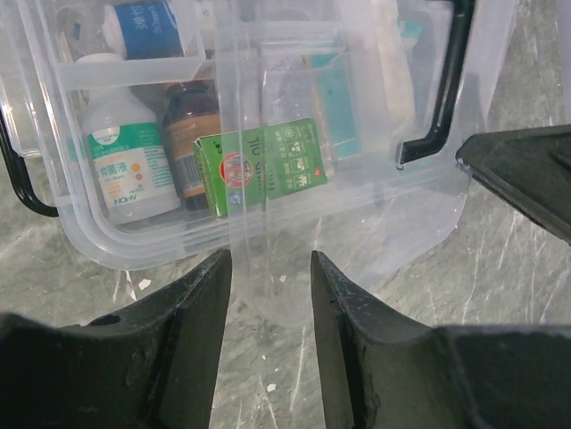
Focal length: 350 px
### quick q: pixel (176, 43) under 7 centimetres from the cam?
No.

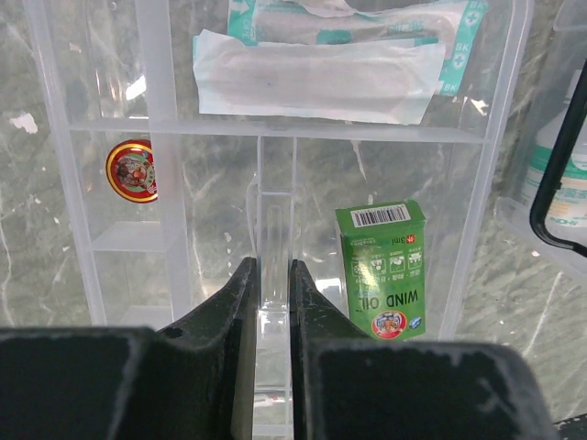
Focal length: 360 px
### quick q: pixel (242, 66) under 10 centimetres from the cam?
No.

